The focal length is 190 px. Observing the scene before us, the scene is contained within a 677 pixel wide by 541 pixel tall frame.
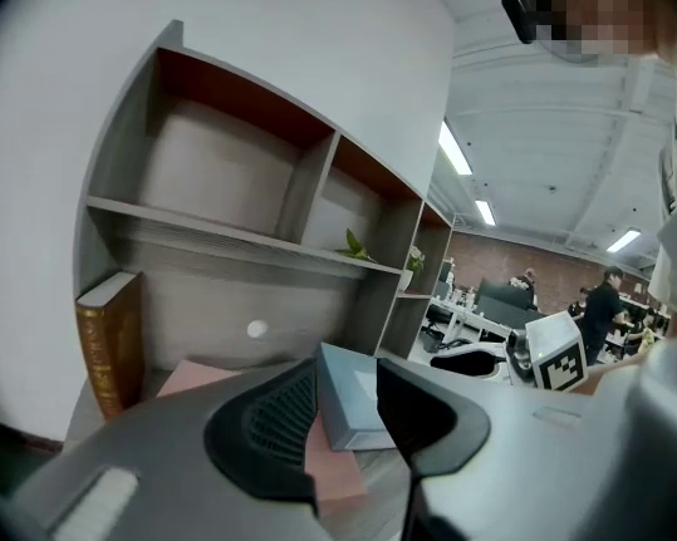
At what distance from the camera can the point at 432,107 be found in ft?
1.974

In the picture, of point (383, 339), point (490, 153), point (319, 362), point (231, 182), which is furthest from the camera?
point (490, 153)

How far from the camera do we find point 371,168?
389mm

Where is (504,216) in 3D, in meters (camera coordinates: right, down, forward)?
(3.753, -1.235, 3.373)

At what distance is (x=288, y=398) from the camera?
0.077 meters

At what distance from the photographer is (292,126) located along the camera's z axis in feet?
0.941

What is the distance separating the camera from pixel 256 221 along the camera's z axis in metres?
0.368

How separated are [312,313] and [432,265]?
47.6cm

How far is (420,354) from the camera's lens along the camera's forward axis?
2.303m

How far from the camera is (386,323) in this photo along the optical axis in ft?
1.684

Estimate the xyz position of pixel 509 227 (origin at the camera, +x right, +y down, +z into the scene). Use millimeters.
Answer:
(4193, -1059, 3636)

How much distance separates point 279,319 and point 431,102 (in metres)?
1.003

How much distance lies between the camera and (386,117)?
0.485 meters

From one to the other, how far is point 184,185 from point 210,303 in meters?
0.235

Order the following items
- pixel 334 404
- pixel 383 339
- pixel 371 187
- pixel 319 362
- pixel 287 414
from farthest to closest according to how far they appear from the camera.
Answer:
pixel 383 339 → pixel 371 187 → pixel 319 362 → pixel 334 404 → pixel 287 414

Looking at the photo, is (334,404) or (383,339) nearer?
(334,404)

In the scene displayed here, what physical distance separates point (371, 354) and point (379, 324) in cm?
9.8

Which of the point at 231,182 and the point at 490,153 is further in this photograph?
the point at 490,153

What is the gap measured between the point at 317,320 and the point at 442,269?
98.00 inches

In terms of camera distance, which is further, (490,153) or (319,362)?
(490,153)

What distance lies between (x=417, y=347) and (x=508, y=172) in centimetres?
297.2

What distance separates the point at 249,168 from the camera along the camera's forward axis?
328 millimetres

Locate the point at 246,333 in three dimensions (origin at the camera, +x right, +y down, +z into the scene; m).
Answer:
(-0.220, 0.150, 0.419)
